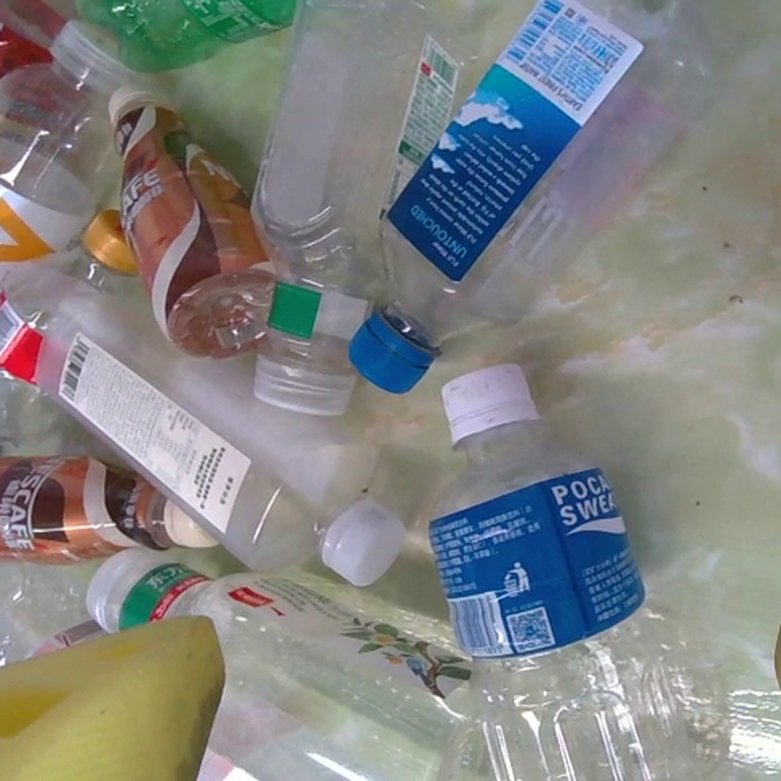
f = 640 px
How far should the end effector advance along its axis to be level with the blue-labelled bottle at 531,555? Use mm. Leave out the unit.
78
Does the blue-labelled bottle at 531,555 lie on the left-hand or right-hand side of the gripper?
right
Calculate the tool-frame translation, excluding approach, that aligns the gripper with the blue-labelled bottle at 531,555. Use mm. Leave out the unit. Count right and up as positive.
[11, -48]
